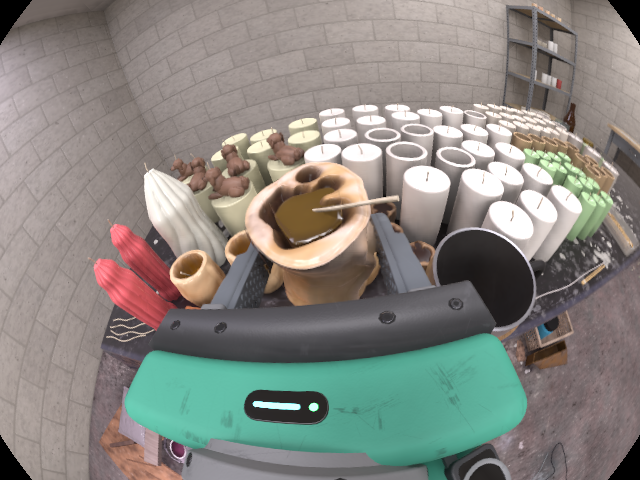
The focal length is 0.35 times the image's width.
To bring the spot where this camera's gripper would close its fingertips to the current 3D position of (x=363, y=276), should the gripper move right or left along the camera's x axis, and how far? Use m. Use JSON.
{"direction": "right", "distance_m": 0.024}

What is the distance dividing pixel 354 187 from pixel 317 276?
48mm

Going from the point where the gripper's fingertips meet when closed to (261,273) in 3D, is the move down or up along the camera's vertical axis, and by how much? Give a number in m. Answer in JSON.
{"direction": "down", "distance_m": 0.023}

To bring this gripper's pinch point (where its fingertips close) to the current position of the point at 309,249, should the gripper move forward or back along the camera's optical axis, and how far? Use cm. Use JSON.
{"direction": "back", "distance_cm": 6.4}

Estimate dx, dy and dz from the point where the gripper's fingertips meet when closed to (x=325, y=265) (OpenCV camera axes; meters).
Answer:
(0.001, 0.014, -0.068)

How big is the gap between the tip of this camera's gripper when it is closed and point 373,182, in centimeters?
21.8

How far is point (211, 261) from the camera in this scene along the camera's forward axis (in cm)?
28.9

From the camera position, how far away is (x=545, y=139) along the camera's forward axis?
0.327 metres

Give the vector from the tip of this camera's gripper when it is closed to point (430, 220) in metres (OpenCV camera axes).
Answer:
(0.146, -0.022, 0.123)

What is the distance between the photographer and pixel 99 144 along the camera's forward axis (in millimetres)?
1238

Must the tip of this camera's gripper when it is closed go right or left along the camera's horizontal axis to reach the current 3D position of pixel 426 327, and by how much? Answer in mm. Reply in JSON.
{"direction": "right", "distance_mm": 27}

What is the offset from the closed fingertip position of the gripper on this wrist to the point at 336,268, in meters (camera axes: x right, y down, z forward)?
(0.006, 0.016, -0.057)

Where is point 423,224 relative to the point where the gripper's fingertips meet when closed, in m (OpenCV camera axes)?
(0.139, -0.017, 0.130)

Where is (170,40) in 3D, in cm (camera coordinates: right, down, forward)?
(-147.3, -196.6, 123.9)

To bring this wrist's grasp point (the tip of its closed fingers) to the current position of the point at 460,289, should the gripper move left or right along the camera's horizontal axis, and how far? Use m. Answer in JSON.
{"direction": "right", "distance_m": 0.042}

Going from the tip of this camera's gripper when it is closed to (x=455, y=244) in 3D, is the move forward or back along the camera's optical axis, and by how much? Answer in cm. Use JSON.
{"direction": "forward", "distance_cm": 3.6}

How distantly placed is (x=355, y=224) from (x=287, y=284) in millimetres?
73

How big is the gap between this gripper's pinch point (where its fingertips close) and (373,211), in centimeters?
20.7

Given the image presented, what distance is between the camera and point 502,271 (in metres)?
0.174

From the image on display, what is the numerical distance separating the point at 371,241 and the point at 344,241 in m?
0.037
